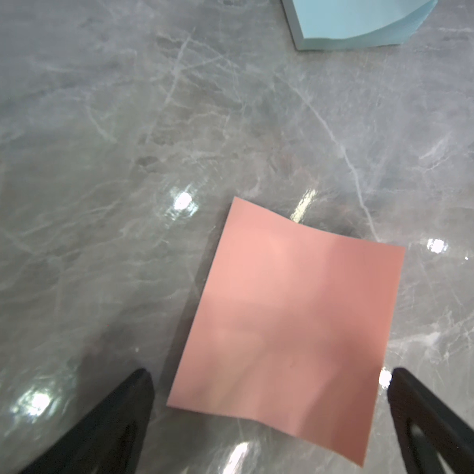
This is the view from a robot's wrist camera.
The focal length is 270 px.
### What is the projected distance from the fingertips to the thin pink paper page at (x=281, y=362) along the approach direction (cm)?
1.3 cm in the pointing direction.

